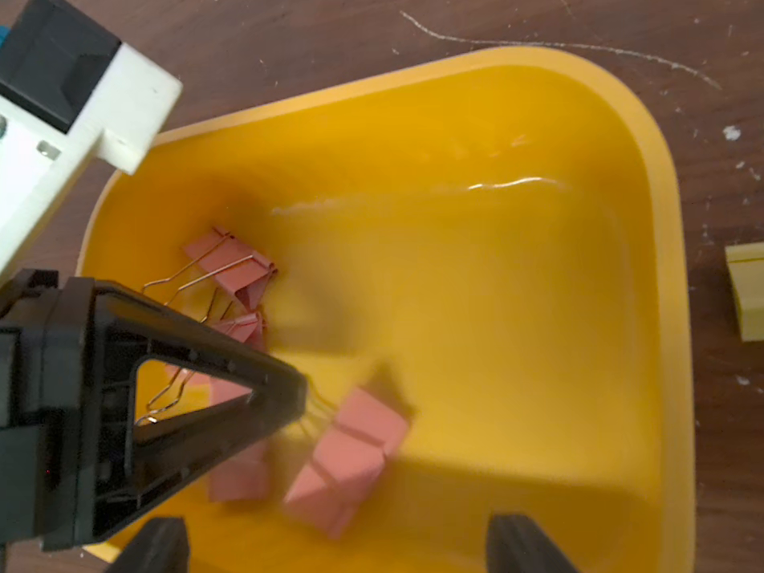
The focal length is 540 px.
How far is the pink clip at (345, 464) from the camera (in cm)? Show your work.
Physical span ≈ 5.7 cm
Opposite edges: (309, 522), (384, 404)
Apparent span = √((384 - 309)² + (522 - 404)²) = 140 px
Distance = focal length × physical span / apparent span = 540 × 5.7 / 140 = 22.0 cm
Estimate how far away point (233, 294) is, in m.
0.273
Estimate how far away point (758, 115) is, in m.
0.179
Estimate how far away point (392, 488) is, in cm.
21.3
